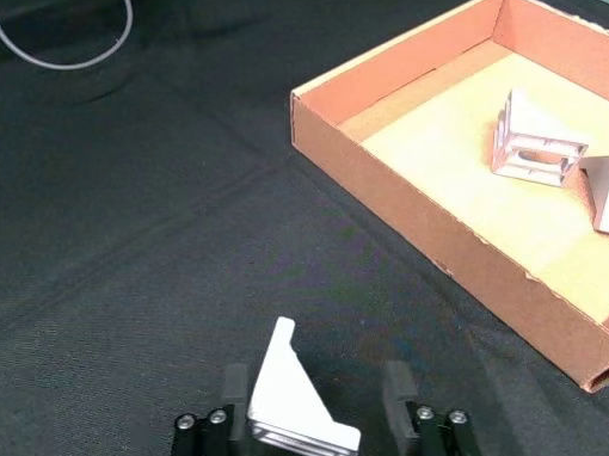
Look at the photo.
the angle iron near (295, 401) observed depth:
164 mm
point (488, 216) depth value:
259 mm
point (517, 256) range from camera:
244 mm
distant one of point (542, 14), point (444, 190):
point (542, 14)
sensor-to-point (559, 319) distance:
195 mm
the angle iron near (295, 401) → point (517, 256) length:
145 mm
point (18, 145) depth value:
287 mm
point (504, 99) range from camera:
322 mm
